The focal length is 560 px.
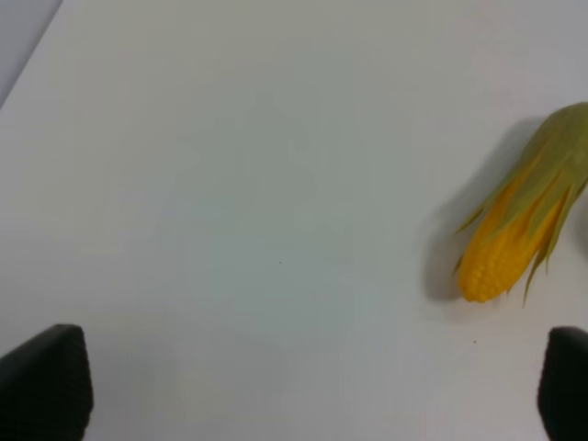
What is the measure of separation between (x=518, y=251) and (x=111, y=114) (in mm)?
323

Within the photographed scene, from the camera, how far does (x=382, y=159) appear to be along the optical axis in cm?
43.6

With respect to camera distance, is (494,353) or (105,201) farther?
(105,201)

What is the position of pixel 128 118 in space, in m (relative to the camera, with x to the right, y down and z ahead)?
(-0.133, -0.080, 0.453)

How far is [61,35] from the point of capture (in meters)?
0.498

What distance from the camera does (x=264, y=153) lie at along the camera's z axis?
438 millimetres

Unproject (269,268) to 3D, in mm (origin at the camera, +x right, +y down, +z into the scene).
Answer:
(-16, 36, 389)

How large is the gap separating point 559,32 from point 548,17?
0.73 inches

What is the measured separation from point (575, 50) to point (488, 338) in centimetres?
27.5

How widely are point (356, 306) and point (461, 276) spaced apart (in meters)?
0.071

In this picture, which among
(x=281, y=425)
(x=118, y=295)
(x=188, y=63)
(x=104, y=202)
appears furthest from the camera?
(x=188, y=63)

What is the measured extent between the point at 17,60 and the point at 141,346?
0.288 meters

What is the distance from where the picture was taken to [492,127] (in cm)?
45.0

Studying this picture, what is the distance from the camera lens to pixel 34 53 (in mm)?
488

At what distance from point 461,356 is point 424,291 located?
4.8 cm

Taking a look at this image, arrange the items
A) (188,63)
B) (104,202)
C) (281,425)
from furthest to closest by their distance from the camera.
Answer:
(188,63) > (104,202) > (281,425)

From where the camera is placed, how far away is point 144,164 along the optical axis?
1.417ft

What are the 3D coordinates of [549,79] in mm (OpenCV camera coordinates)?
(215, -115, 471)

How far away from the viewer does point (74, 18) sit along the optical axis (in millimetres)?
507

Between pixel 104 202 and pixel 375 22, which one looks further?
pixel 375 22

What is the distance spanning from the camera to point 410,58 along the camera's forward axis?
48.1 centimetres

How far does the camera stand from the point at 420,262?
0.395 meters
